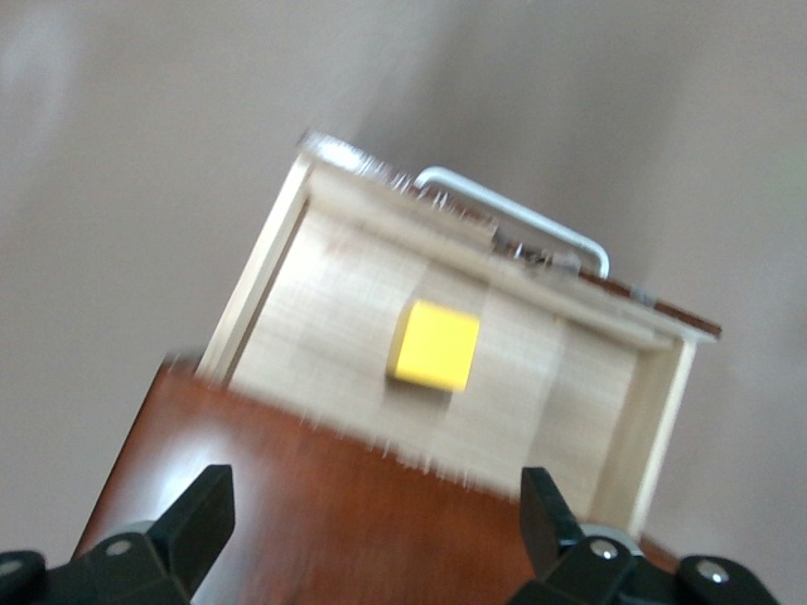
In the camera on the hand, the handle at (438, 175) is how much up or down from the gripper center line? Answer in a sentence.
To bring the jaws onto the handle at (438, 175) vertically in the wrist view, the gripper should travel 16.9 cm up.
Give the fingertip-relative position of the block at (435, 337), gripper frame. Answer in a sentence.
Reaching the block at (435, 337) means the fingers travel 3.0 cm to the right, 2.6 cm up and 18.1 cm forward.
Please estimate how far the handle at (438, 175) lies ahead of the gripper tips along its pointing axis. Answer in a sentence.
Ignoring sideways offset, the handle at (438, 175) is ahead of the fingertips along the tool axis by 36.0 cm.
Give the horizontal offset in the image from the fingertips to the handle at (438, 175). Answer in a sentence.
The left/right gap between the gripper fingers and the handle at (438, 175) measures 4.2 cm to the right.
